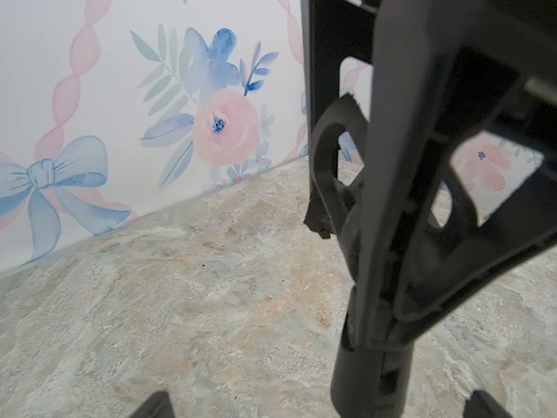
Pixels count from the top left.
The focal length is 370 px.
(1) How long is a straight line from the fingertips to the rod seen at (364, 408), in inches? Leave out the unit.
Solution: 1.1
